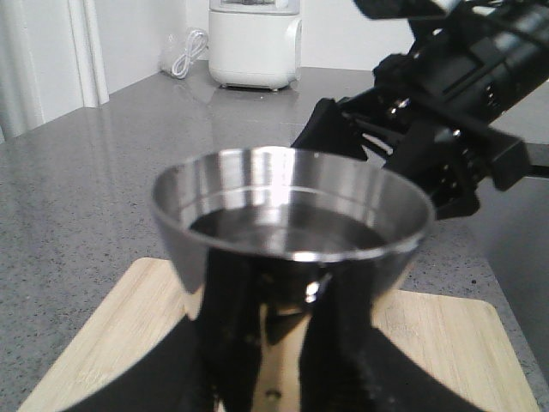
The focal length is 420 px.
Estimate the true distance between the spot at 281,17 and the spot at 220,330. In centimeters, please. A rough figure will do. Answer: 90 centimeters.
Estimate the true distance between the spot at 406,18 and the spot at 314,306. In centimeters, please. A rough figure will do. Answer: 21 centimeters.
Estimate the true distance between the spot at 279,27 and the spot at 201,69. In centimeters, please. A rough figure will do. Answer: 31 centimeters.
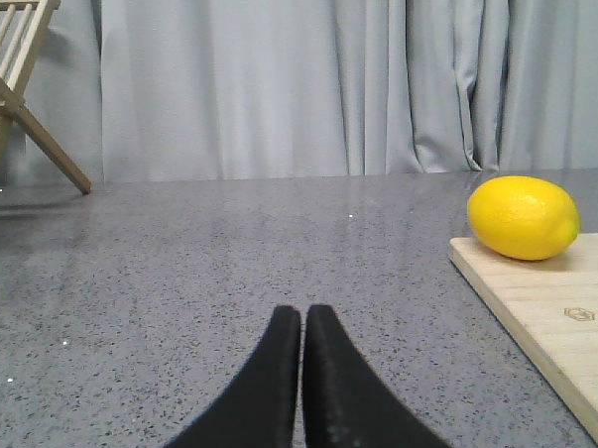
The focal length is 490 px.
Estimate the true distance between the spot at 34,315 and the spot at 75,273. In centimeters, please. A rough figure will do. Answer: 7 centimeters.
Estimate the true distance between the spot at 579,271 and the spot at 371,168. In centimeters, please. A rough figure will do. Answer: 42 centimeters.
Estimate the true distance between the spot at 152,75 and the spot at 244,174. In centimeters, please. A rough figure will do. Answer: 20 centimeters.
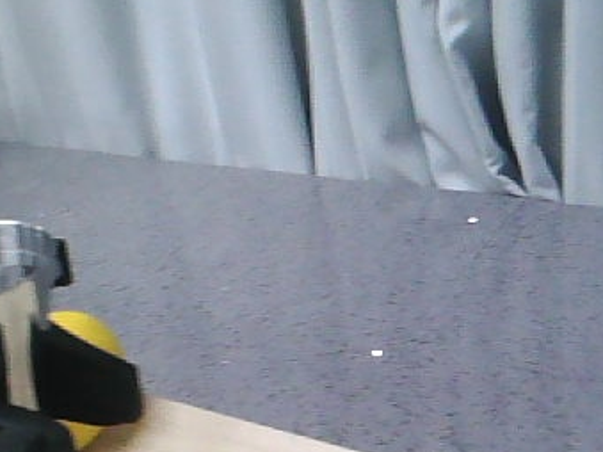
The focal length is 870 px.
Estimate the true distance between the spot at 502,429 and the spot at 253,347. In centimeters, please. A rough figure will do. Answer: 17 centimeters.
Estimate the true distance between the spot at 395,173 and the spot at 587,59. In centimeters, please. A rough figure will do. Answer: 19 centimeters.
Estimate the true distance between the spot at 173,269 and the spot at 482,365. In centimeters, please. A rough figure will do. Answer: 27 centimeters.
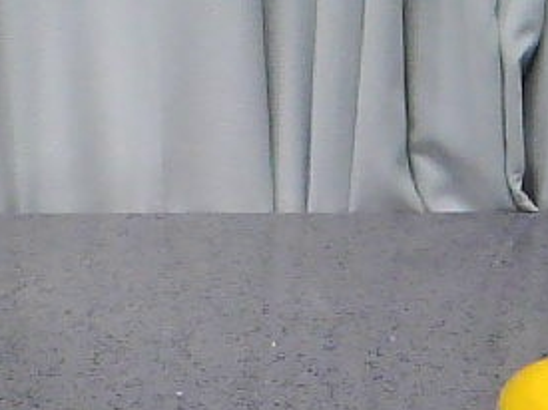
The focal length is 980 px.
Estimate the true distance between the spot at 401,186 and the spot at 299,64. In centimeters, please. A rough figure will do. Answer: 12 centimeters.
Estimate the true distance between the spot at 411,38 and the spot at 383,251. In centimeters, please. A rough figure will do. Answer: 16 centimeters.
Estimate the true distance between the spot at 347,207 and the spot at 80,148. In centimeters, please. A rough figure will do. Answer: 21 centimeters.
